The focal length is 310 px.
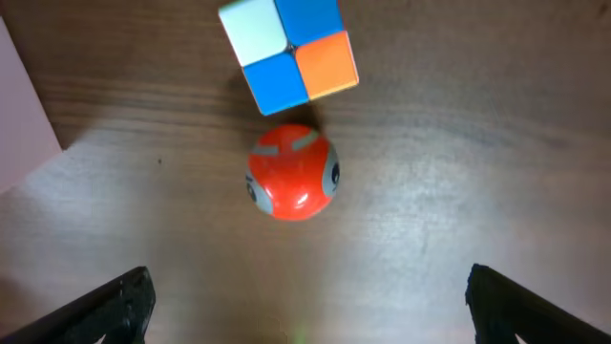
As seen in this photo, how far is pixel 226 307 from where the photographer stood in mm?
320

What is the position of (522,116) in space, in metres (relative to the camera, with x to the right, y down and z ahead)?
(0.145, -0.036, 0.203)

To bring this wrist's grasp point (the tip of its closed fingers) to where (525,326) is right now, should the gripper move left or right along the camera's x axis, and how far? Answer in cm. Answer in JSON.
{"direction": "right", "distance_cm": 5.1}

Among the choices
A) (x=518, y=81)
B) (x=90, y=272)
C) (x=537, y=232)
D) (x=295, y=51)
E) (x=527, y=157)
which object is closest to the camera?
(x=295, y=51)

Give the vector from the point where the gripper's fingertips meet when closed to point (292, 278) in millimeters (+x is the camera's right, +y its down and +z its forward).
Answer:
(-9, 67, 198)

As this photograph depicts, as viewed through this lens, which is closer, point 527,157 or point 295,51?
point 295,51

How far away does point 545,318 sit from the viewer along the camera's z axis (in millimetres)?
64

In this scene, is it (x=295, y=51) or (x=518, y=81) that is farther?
(x=518, y=81)

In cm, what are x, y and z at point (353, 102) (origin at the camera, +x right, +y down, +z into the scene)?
(3.3, -4.4, 20.2)

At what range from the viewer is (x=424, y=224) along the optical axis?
0.830ft

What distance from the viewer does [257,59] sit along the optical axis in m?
0.140

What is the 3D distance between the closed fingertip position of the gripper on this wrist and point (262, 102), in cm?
9.0

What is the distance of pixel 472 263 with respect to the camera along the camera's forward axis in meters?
0.274

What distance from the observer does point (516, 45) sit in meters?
0.180

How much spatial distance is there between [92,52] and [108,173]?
9.1 cm

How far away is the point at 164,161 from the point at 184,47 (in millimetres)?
86

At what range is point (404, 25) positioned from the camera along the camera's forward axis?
0.177m

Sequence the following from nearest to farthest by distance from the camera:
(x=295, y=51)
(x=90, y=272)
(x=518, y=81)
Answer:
(x=295, y=51) < (x=518, y=81) < (x=90, y=272)

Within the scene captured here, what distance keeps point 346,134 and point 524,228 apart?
0.173m

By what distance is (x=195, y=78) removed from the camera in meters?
0.197

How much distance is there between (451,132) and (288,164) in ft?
0.388

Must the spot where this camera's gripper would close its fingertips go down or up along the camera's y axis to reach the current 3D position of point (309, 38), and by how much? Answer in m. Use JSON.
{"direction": "up", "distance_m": 0.093}

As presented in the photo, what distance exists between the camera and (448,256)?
271 millimetres

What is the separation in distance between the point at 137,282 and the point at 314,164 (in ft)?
0.343

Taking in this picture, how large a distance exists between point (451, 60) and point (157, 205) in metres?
0.239

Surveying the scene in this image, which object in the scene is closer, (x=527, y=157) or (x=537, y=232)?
(x=527, y=157)

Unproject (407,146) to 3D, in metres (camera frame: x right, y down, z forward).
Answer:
(0.073, -0.017, 0.217)
